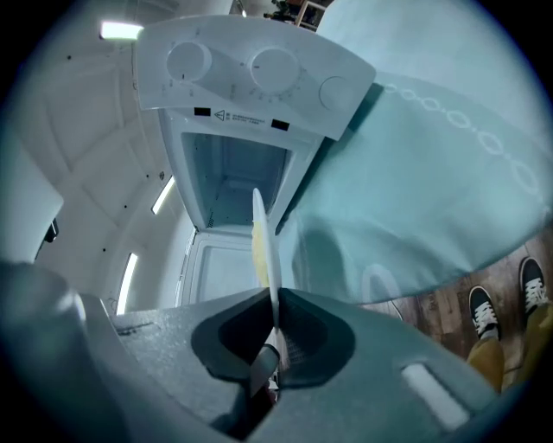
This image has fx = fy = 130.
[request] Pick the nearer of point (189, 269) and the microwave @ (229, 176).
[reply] point (189, 269)
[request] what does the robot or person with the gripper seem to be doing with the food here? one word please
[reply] heating
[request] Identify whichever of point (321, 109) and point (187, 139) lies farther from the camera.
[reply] point (187, 139)
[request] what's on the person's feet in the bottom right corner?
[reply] those are dark sneakers with white laces.
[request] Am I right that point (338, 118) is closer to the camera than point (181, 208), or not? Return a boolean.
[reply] true
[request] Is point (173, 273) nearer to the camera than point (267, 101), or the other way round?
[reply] point (267, 101)
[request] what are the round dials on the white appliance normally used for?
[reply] they're turned to adjust settings like the power and the timer.
